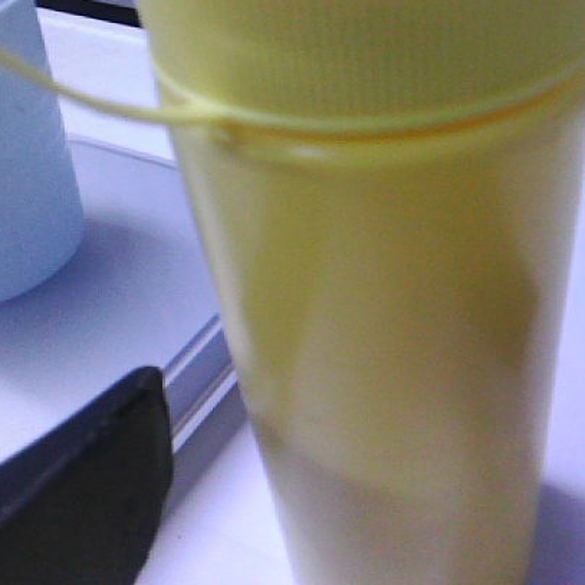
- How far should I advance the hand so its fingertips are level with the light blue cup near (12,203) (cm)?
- That'd be 9.0 centimetres.
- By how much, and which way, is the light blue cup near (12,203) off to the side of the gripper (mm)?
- 112 millimetres to the left, roughly.
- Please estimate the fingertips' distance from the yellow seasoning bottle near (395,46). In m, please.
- Estimated at 0.064 metres.
